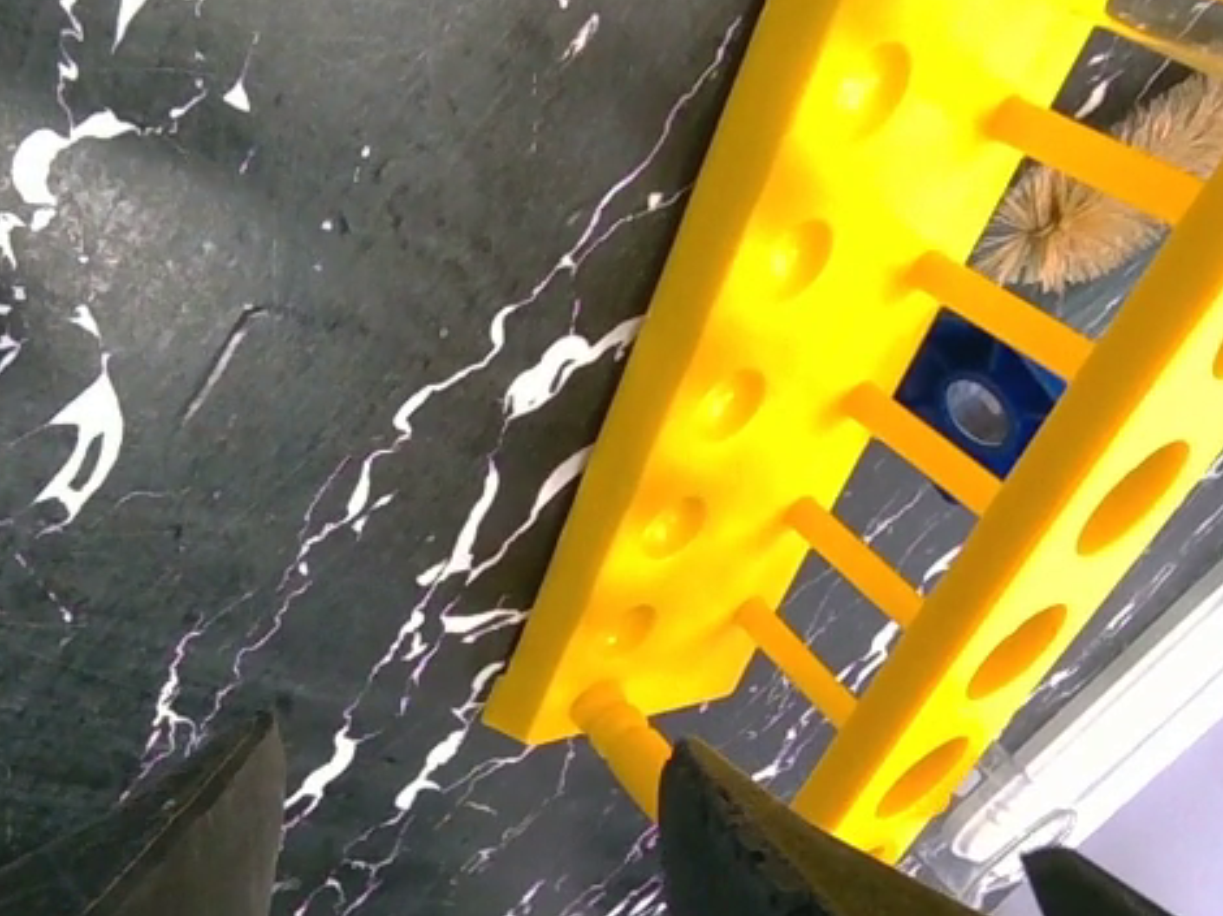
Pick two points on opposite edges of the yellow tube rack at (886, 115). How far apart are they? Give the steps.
True span ≈ 9.5 cm
Edge pixels: (735, 95), (1203, 467)
Span in the image = √((1203 − 735)² + (467 − 95)²) = 598 px
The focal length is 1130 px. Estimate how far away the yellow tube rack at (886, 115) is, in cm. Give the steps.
Distance = focal length × true span ÷ span in the image = 1130 × 9.5 ÷ 598 = 18.0 cm
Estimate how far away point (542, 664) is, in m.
0.269
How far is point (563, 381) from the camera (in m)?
0.223
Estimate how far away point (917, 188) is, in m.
0.217
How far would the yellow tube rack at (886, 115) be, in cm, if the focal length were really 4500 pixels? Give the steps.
Distance = focal length × true span ÷ span in the image = 4500 × 9.5 ÷ 598 = 71.5 cm
